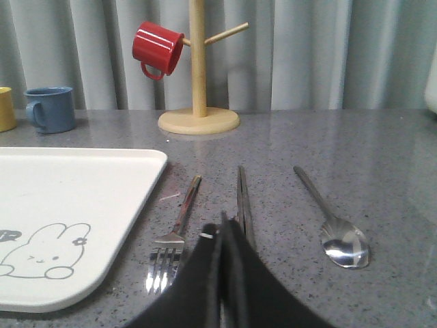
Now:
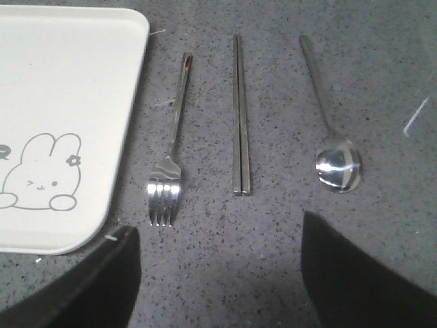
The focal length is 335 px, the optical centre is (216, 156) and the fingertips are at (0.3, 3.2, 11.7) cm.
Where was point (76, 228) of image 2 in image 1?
[66, 292]
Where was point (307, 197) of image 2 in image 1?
[318, 272]
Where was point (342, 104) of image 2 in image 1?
[340, 207]
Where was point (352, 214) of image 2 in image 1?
[369, 286]
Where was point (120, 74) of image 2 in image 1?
[137, 187]
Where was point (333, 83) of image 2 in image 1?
[328, 194]
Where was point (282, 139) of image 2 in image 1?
[286, 228]
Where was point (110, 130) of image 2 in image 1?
[120, 221]
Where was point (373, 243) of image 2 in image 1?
[399, 312]
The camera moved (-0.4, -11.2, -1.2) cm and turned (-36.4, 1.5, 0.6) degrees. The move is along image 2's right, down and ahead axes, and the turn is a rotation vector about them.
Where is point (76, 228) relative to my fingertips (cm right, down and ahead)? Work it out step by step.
Same point in image 1: (66, 292)
Lens distortion: small
With the camera's turn undone = (66, 292) rotated by (36.4, -1.5, -0.6) degrees = (63, 72)
Parallax in y = 72 - 228 = -156 px
Pixels from centre = 72 - 156 = -84 px
Depth = (focal length * move down - pixels from centre * move ahead) / parallax = (335 * (-11.2) - (-84) * (-1.2)) / (-156) = (-3752 - 100.8) / (-156) = -3852.8 / (-156) = 24.7 cm
Right of the camera = (x - centre x) * depth / focal length = (76 - 216) * 24.7 / 335 = -10.3 cm
Down from the camera = (y - centre y) * depth / focal length = (228 - 156) * 24.7 / 335 = 5.3 cm
Offset = (right, down, depth) - fingertips = (-10.3, 5.3, 24.7) - (0.3, 3.2, 11.7) = (-10.6, 2.1, 13.0) cm
Would the fingertips close on that exact spot? no
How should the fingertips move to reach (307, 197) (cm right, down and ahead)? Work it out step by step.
Same point in image 1: (318, 272)
Lens distortion: small
With the camera's turn undone = (318, 272) rotated by (36.4, -1.5, -0.6) degrees = (307, 51)
Parallax in y = 51 - 197 = -146 px
Pixels from centre = 51 - 156 = -105 px
Depth = (focal length * move down - pixels from centre * move ahead) / parallax = (335 * (-11.2) - (-105) * (-1.2)) / (-146) = (-3752 - 126) / (-146) = -3878 / (-146) = 26.6 cm
Right of the camera = (x - centre x) * depth / focal length = (307 - 216) * 26.6 / 335 = 7.2 cm
Down from the camera = (y - centre y) * depth / focal length = (197 - 156) * 26.6 / 335 = 3.3 cm
Offset = (right, down, depth) - fingertips = (7.2, 3.3, 26.6) - (0.3, 3.2, 11.7) = (6.9, 0.1, 14.9) cm
Would the fingertips close on that exact spot? no
